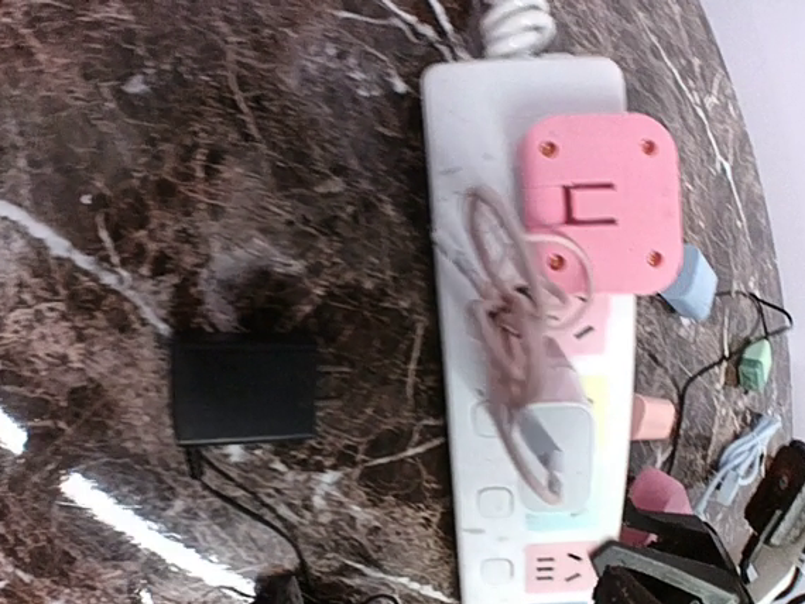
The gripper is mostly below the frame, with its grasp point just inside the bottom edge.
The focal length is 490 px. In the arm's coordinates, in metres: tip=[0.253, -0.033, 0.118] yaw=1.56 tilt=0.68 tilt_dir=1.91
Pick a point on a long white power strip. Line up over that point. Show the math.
Long white power strip: pixel (526, 572)
Where the gripper would land: (277, 436)
Error right in the picture ≈ 0.096 m
Error up in the picture ≈ -0.083 m
Picture right, in the arm's axes = (cos(yaw), sin(yaw)) = (cos(1.56), sin(1.56)) = (0.011, 1.000)
Picture up, in the arm's axes = (-sin(yaw), cos(yaw)) = (-1.000, 0.011)
Move = error right × picture right + error up × picture up = 0.096 × (0.011, 1.000) + (-0.083) × (-1.000, 0.011) = (0.084, 0.095) m
Target = tip + move = (0.253, -0.033) + (0.084, 0.095) = (0.337, 0.062) m
Distance to move = √(0.084² + 0.095²) = 0.127 m
Lined up already (within 0.02 m)? 0.127 ≥ 0.02, so no
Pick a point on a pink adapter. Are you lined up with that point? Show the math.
Pink adapter: pixel (600, 177)
Where the gripper would land: (277, 436)
Error right in the picture ≈ 0.092 m
Error up in the picture ≈ 0.095 m
Picture right, in the arm's axes = (cos(yaw), sin(yaw)) = (cos(1.56), sin(1.56)) = (0.011, 1.000)
Picture up, in the arm's axes = (-sin(yaw), cos(yaw)) = (-1.000, 0.011)
Move = error right × picture right + error up × picture up = 0.092 × (0.011, 1.000) + 0.095 × (-1.000, 0.011) = (-0.094, 0.093) m
Target = tip + move = (0.253, -0.033) + (-0.094, 0.093) = (0.159, 0.060) m
Distance to move = √((-0.094)² + 0.093²) = 0.132 m
Lined up (within 0.02 m)? 0.132 ≥ 0.02, so no
